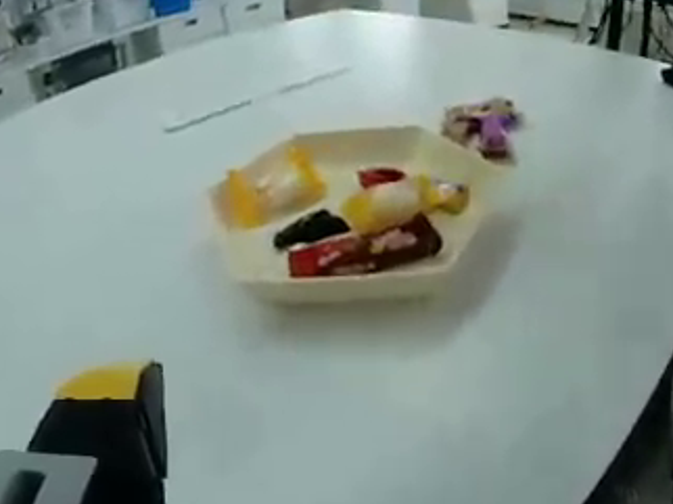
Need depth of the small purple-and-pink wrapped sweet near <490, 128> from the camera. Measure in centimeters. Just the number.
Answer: 39.8
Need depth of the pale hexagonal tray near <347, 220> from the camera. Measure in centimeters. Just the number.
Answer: 31.6
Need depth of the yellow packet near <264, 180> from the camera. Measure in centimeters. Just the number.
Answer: 35.6
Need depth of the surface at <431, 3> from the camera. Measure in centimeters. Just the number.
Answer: 350.6
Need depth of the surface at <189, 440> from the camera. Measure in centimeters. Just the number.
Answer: 20.2
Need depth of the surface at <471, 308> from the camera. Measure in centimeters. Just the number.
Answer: 24.7
